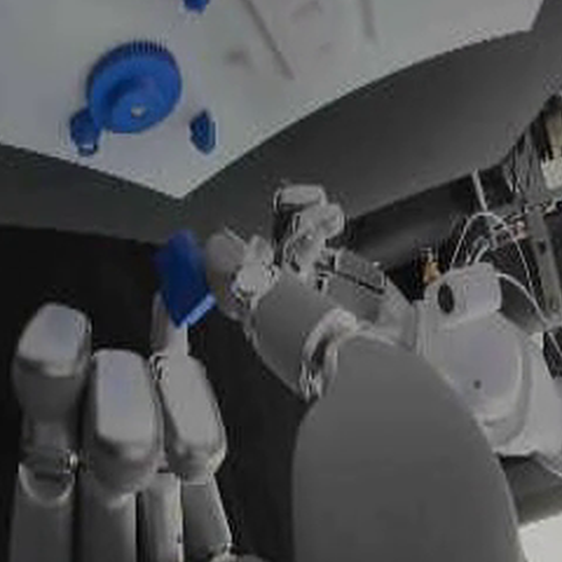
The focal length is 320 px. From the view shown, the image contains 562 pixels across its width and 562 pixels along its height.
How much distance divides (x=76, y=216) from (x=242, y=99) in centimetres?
19.6

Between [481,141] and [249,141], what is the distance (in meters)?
0.414

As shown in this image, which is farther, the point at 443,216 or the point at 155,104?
the point at 443,216

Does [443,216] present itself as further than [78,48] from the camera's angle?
Yes

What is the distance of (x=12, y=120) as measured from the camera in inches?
5.90

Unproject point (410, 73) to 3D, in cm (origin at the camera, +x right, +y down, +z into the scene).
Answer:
(12.9, -16.8, 28.7)

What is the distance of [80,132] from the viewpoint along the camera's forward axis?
0.587ft

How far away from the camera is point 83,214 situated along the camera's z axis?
296 mm

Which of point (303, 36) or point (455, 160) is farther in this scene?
point (455, 160)

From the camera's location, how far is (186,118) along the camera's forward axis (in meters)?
0.244

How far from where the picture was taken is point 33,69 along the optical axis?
0.134 m

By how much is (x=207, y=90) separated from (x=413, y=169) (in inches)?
16.79

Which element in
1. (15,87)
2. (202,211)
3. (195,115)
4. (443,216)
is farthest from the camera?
(443,216)

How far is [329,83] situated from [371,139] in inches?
5.98

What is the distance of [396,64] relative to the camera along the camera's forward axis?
0.867 feet

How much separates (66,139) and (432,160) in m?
0.530

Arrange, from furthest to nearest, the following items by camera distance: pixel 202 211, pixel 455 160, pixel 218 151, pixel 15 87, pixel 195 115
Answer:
pixel 455 160, pixel 202 211, pixel 218 151, pixel 195 115, pixel 15 87

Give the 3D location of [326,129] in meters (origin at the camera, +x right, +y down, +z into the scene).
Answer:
(0.053, -0.138, 0.352)

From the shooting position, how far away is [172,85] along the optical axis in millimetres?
187

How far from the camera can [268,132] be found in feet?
1.019

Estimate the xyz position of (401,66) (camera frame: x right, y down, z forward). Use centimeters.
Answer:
(11.2, -16.2, 26.9)

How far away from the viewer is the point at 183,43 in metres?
0.179

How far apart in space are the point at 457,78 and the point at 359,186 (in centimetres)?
25.7
